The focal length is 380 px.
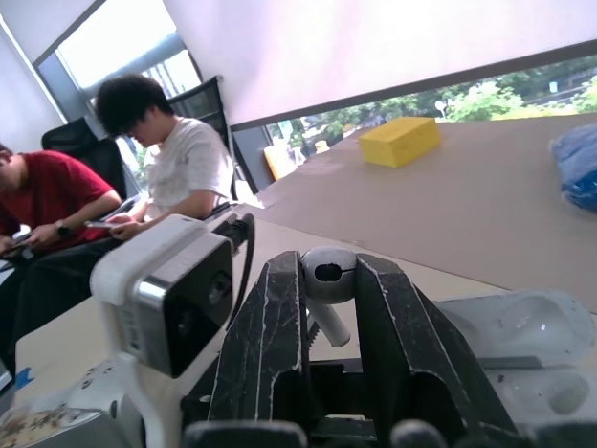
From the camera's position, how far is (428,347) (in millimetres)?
61

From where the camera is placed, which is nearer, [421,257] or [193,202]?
[421,257]

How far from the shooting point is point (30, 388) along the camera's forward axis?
471 millimetres

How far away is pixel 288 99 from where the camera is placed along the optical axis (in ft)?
3.772

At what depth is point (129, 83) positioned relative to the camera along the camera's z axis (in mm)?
1009

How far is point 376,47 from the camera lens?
88.9 centimetres

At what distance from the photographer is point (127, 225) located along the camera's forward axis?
1169mm

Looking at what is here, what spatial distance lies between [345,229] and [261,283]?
42.0cm

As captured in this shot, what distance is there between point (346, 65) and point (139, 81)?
56.4 cm

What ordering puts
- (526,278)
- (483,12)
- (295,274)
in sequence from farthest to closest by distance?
(483,12) > (526,278) > (295,274)

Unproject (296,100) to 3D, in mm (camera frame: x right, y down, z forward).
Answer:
(-7, -372, 1132)

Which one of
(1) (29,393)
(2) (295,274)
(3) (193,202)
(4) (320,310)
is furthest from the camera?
(3) (193,202)

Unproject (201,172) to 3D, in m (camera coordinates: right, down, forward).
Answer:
(-0.267, -0.140, 1.030)

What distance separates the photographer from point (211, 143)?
3.442ft

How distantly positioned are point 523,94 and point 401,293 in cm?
108.1

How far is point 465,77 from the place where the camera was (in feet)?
2.645

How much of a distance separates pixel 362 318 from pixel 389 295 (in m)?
0.018

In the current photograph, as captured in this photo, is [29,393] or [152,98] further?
[152,98]

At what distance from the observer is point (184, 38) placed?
138.2 centimetres

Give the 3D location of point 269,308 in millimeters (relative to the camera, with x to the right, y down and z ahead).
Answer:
(-5, 16, 70)

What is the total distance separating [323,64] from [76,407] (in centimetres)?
100.8

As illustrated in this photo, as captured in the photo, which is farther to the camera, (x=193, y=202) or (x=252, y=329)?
(x=193, y=202)

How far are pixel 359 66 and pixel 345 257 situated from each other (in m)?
0.949
